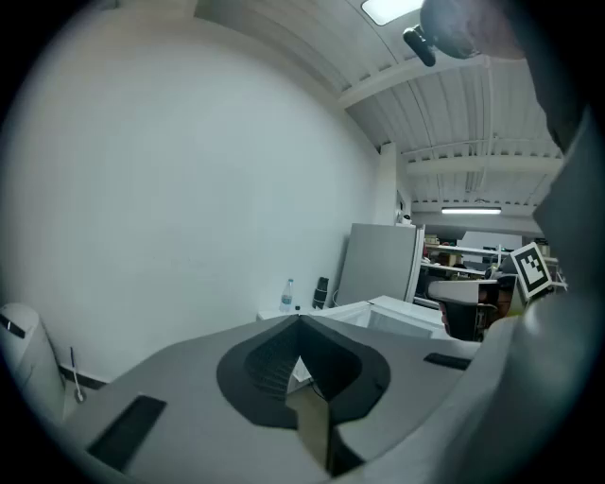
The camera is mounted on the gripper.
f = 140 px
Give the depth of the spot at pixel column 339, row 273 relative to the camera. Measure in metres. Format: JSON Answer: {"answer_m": 1.26}
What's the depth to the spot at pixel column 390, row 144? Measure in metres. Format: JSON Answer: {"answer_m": 1.62}
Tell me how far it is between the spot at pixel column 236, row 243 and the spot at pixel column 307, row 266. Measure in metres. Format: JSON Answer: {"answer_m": 0.51}
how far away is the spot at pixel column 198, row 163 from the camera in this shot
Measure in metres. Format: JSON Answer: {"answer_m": 0.53}
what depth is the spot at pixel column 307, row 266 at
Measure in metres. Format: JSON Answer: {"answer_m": 1.01}
